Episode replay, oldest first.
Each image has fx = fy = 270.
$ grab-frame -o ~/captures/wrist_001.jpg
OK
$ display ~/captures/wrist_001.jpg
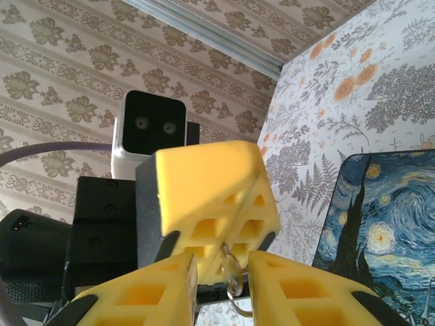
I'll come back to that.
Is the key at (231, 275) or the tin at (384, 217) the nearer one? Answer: The key
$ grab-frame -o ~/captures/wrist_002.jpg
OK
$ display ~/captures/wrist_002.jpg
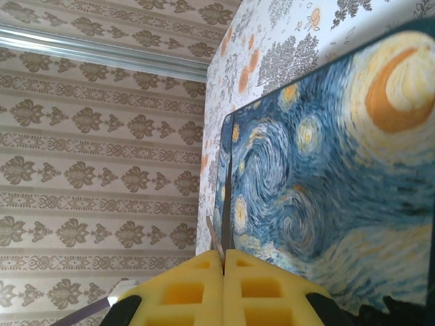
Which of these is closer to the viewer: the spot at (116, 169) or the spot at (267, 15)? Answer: The spot at (267, 15)
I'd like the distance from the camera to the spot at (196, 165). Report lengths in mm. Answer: 743 millimeters
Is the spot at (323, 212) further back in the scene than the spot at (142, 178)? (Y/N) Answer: N
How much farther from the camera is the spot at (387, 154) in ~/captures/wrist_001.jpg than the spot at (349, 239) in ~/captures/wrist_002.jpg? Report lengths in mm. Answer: 98 millimeters
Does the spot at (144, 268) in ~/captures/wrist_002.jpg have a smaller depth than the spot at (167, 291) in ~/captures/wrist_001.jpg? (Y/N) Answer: N
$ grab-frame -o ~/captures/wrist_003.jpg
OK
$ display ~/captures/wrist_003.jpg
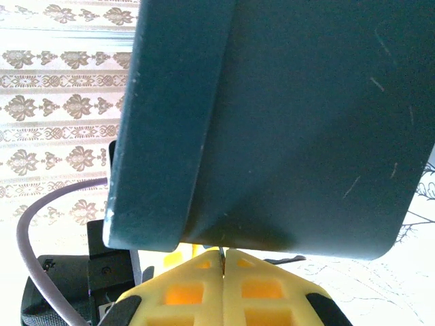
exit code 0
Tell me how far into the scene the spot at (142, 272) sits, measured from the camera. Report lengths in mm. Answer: 125 millimeters
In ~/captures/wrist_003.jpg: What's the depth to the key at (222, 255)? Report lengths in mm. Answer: 85 millimeters
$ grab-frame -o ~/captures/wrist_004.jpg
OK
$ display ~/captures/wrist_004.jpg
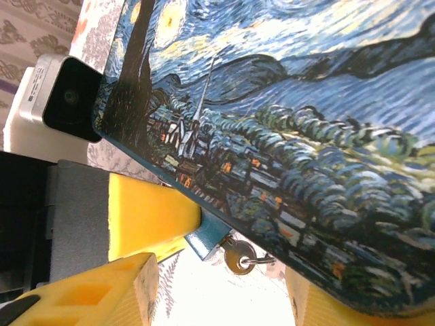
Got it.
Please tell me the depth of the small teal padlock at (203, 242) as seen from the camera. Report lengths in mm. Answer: 115 millimeters
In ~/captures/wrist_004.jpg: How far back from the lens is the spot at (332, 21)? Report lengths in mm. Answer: 64 millimeters
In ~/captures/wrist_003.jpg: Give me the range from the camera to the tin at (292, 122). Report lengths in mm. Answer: 54 millimeters
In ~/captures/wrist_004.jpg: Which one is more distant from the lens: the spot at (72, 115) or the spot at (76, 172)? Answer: The spot at (72, 115)
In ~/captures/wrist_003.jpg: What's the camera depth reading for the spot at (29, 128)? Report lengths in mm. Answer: 681 millimeters
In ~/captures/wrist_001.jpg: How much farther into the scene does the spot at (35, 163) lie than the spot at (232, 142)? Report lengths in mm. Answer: 518 millimeters
